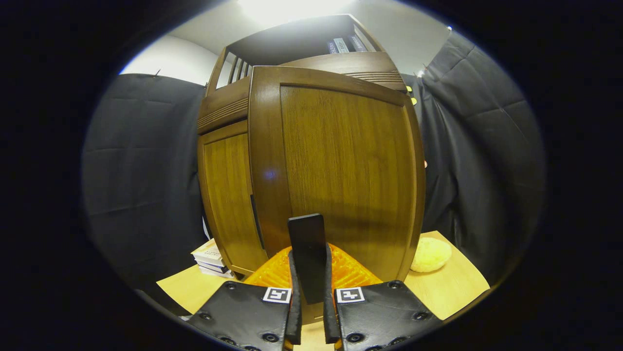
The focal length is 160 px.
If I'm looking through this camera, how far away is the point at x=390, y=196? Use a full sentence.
The camera's distance to the point at x=390, y=196 comes out to 21 centimetres.
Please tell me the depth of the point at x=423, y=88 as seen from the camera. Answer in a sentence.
The camera is separated from the point at x=423, y=88 by 84 centimetres.
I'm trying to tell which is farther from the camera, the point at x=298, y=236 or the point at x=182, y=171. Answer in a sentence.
For the point at x=298, y=236 versus the point at x=182, y=171, the deeper object is the point at x=182, y=171.
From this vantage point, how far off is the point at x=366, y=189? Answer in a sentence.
The distance from the camera to the point at x=366, y=189 is 19 centimetres.
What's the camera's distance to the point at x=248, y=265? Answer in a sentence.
The range from the camera to the point at x=248, y=265 is 38 centimetres.
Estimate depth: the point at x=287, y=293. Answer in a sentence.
In camera coordinates, the point at x=287, y=293 has a depth of 6 centimetres.
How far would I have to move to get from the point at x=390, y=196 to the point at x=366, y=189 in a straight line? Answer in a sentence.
distance from the point at x=390, y=196 to the point at x=366, y=189 is roughly 5 centimetres
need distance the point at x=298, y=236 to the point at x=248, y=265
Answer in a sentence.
The point at x=248, y=265 lies at a distance from the point at x=298, y=236 of about 40 centimetres.
